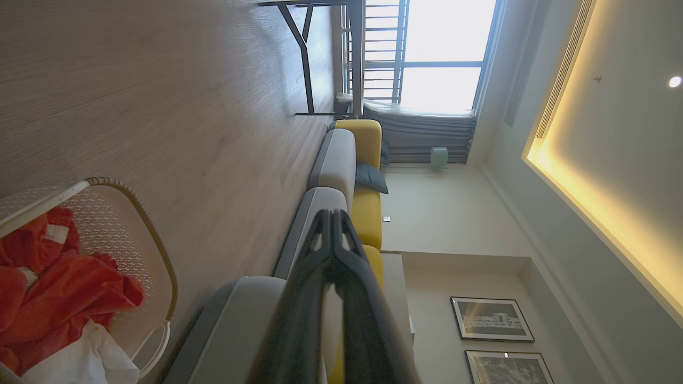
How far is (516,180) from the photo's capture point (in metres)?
2.988

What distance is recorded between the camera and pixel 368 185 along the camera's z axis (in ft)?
9.337

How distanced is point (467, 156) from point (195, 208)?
12.551 ft

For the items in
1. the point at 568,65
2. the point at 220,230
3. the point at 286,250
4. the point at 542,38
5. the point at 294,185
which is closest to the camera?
the point at 220,230

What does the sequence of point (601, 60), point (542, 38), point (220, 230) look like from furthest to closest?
point (542, 38), point (601, 60), point (220, 230)

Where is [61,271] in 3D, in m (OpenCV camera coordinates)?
(-0.391, 0.124, 0.350)

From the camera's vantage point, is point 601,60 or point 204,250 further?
point 601,60

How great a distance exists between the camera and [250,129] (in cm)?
112.3

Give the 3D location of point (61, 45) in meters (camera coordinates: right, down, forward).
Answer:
(-0.465, -0.232, 0.411)

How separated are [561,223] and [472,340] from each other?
130.3 centimetres

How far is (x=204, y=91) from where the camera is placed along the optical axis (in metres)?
0.801

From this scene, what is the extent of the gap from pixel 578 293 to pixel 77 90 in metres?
3.028

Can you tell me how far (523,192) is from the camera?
2.837 m

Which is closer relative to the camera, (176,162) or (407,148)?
(176,162)

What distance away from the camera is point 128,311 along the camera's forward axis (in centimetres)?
45.3

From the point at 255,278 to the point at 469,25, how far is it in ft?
12.183

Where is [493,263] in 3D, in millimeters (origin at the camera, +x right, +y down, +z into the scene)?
(1499, 773, 2494)

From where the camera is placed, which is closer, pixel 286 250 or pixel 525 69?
pixel 286 250

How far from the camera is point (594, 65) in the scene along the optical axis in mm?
2103

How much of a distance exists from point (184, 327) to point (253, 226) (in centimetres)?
49.8

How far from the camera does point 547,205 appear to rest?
8.067ft

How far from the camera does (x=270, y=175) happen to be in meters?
1.352

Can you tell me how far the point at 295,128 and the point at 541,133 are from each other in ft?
8.498
